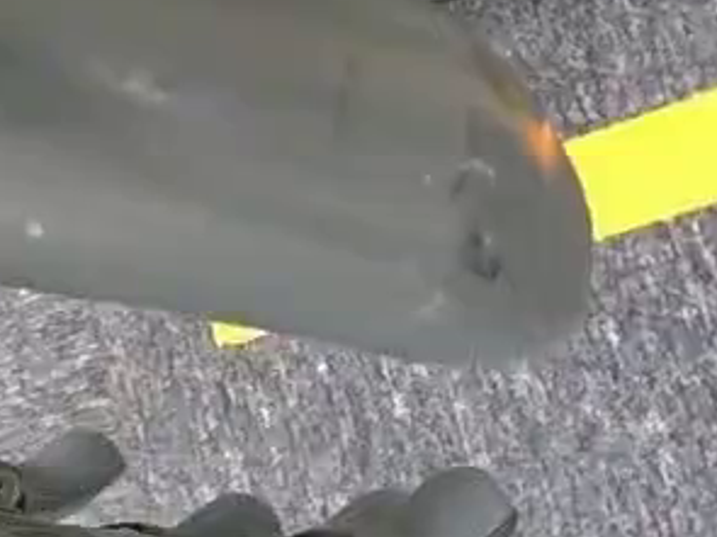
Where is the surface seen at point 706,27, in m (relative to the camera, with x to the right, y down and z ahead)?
(0.182, -0.128, 0.577)

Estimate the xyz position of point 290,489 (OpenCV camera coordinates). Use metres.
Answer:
(-0.045, 0.139, 0.665)

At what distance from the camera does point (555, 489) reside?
23.80 inches

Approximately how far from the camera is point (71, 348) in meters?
0.732

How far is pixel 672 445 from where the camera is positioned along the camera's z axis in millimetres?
581

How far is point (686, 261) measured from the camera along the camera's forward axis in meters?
0.580

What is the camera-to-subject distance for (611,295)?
0.594 m

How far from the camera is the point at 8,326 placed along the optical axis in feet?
2.476

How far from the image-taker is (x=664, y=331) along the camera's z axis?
1.915 ft

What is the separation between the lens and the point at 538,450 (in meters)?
0.608

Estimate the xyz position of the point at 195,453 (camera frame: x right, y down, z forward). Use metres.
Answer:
(-0.109, 0.122, 0.691)

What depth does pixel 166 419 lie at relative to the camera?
0.700 metres
